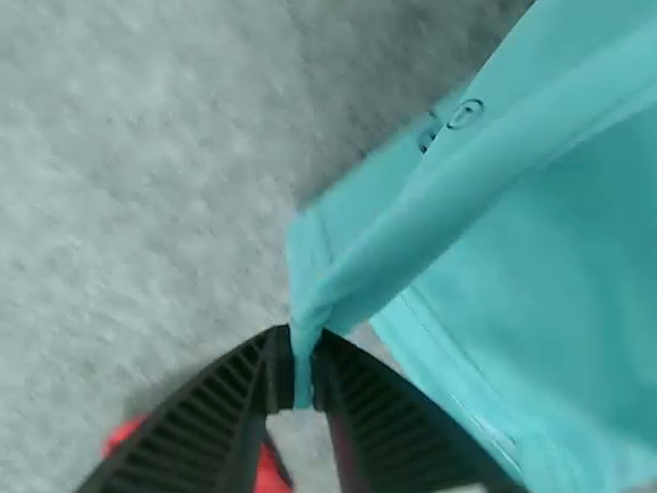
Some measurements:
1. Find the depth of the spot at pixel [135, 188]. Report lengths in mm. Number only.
254
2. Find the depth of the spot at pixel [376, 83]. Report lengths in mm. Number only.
221
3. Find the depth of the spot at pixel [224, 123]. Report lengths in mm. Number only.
240
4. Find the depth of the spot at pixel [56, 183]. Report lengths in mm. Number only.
265
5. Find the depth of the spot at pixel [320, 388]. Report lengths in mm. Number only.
120
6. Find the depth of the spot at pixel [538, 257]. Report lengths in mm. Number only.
197
